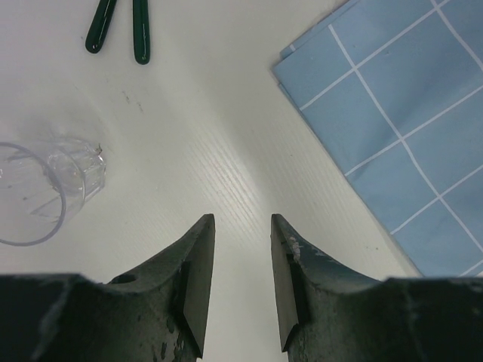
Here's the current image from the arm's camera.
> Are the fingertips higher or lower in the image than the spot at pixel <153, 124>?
lower
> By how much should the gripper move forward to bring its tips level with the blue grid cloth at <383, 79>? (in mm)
roughly 169 mm
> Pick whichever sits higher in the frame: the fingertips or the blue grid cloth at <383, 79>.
the blue grid cloth at <383, 79>
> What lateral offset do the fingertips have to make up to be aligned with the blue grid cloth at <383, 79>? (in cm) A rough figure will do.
right 13 cm
